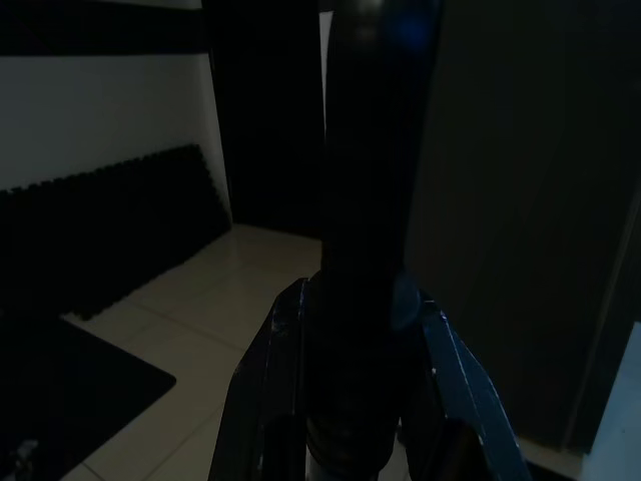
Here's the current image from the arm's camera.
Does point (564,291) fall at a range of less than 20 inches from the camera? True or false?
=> False.
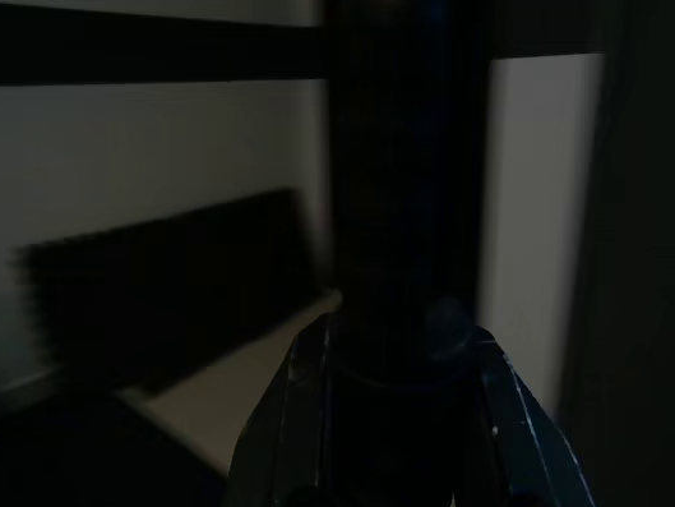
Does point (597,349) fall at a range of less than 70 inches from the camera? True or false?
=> True.
